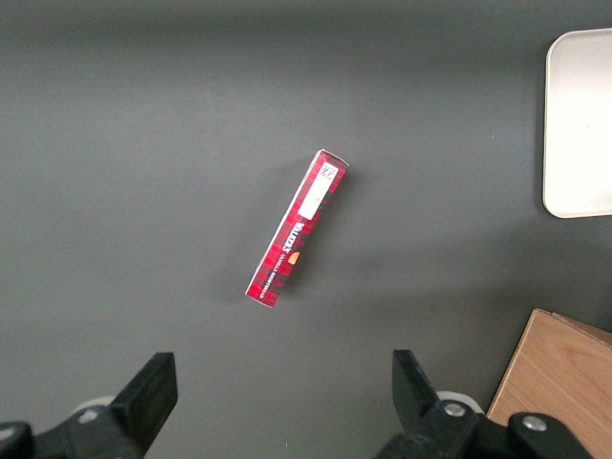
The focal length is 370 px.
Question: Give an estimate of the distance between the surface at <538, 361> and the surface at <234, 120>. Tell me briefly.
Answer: 0.565 meters or so.

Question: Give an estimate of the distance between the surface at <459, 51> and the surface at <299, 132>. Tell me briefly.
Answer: 0.252 meters or so.

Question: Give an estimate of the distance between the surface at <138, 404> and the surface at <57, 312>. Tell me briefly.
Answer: 0.575 meters or so.

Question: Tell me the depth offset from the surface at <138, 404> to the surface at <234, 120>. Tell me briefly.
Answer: The surface at <234, 120> is farther by 0.420 meters.

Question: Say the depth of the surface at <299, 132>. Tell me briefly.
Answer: It's about 0.533 meters away.

